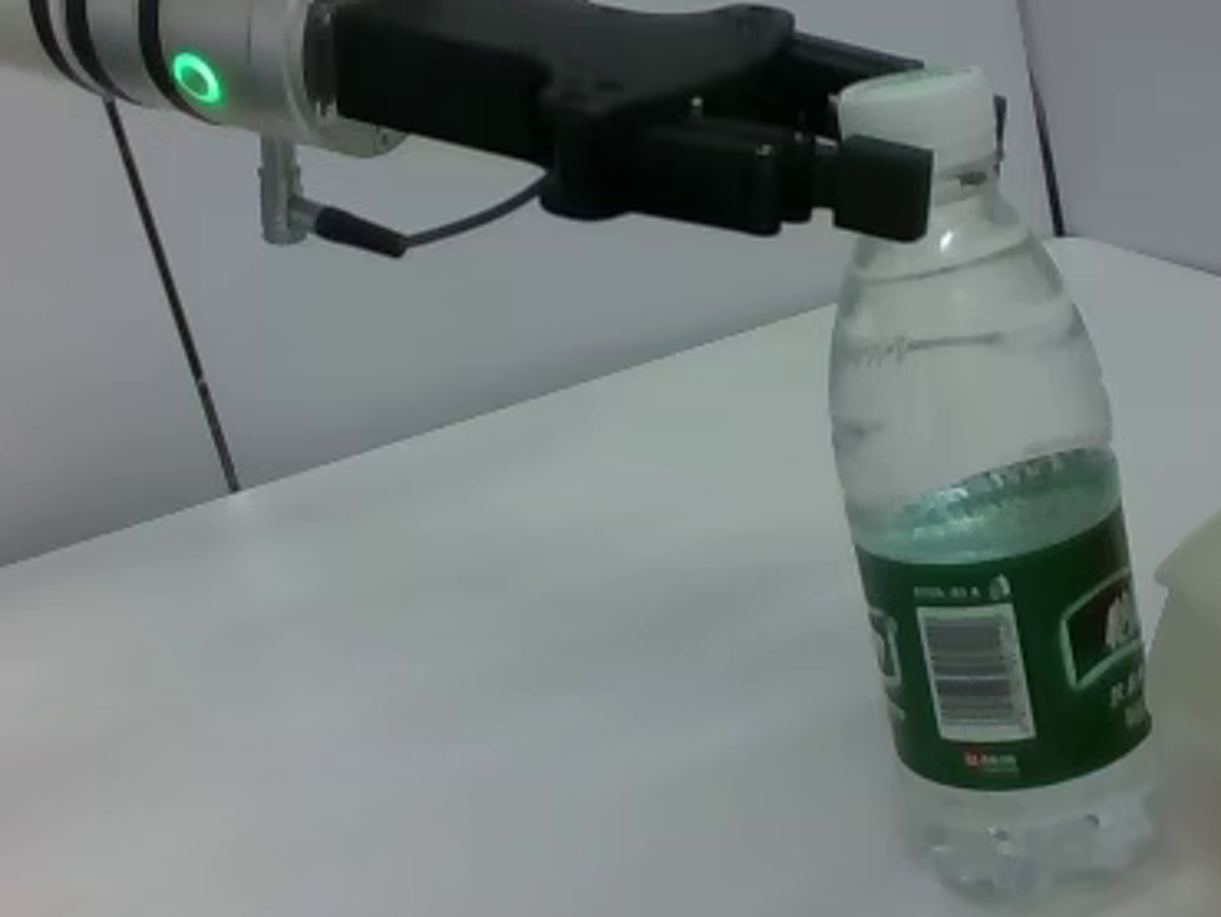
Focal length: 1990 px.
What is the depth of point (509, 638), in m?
0.65
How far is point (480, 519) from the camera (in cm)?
76.6
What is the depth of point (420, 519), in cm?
78.0
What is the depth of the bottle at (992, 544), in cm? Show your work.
Physical size ≈ 18.4 cm
Edge pixels: (905, 74), (1056, 884)
Size in pixels = √((1056 − 905)² + (884 − 74)²) = 824 px
Depth = focal length × physical size ÷ size in pixels = 1990 × 18.4 ÷ 824 = 44.4 cm
